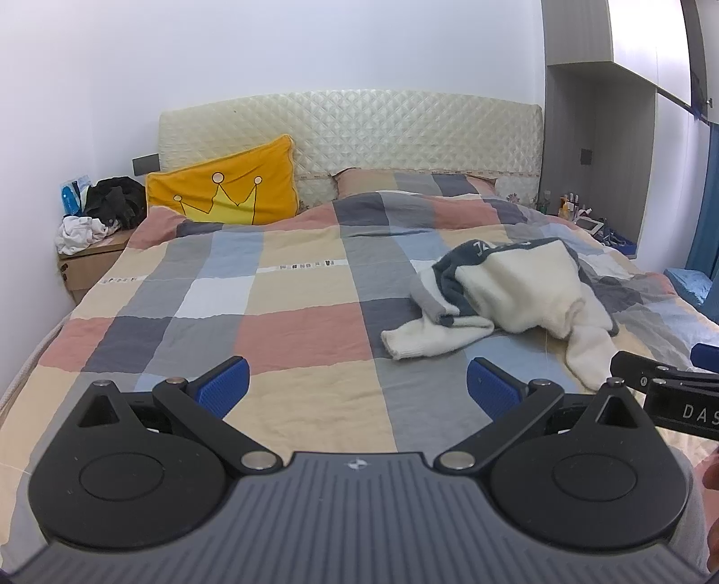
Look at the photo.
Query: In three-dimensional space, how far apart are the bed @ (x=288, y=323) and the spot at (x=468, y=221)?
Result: 0.745 m
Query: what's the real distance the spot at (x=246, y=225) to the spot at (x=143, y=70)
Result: 1.040 m
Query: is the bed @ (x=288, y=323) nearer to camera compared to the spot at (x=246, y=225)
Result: Yes
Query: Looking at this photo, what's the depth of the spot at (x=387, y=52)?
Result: 1.237 m
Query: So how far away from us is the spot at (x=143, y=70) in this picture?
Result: 1.113 m
